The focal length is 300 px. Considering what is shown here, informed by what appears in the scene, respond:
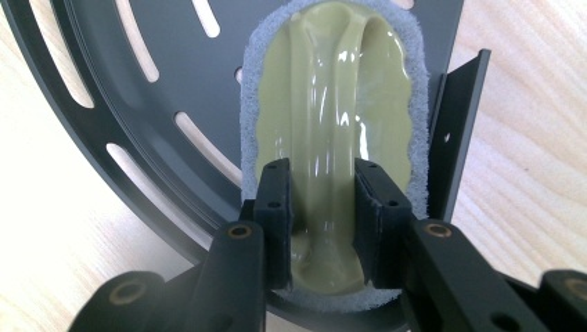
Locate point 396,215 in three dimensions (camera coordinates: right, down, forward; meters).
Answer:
(0.026, 0.012, 0.075)

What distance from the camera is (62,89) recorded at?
0.135 meters

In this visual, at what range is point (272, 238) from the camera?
7.7cm

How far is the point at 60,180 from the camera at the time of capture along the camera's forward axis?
0.170 metres

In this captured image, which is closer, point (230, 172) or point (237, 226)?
point (237, 226)

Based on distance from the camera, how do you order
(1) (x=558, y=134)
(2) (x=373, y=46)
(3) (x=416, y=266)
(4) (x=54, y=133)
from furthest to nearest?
(4) (x=54, y=133), (1) (x=558, y=134), (2) (x=373, y=46), (3) (x=416, y=266)

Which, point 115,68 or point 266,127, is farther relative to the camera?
point 115,68

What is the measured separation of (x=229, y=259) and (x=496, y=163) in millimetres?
147

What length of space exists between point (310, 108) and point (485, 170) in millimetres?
111

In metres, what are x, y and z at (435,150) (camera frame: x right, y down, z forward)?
(0.061, -0.007, 0.128)

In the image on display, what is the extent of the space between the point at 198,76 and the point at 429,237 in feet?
0.451

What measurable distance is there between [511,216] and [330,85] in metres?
0.126

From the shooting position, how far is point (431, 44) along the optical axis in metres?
0.149

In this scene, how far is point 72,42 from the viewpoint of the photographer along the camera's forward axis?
16.0 centimetres

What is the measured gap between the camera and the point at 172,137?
0.533 feet

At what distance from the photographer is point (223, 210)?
0.163 metres

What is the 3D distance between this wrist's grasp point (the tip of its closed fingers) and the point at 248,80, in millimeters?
57

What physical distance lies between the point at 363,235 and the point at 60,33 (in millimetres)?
191

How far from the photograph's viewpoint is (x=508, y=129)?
14.9 cm

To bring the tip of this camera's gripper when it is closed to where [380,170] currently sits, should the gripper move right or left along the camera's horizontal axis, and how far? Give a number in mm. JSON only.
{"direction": "right", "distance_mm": 18}

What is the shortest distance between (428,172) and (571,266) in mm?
98

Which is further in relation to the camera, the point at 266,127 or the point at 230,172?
the point at 230,172

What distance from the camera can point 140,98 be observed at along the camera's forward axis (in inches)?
6.39

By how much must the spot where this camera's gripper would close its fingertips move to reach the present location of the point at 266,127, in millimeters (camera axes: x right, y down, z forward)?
(-20, -22, 9)

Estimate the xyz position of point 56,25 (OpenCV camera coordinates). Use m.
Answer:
(-0.130, -0.077, 0.164)

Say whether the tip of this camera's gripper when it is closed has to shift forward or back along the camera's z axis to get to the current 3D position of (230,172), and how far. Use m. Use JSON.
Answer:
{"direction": "forward", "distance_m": 0.049}

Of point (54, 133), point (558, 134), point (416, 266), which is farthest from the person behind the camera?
point (54, 133)
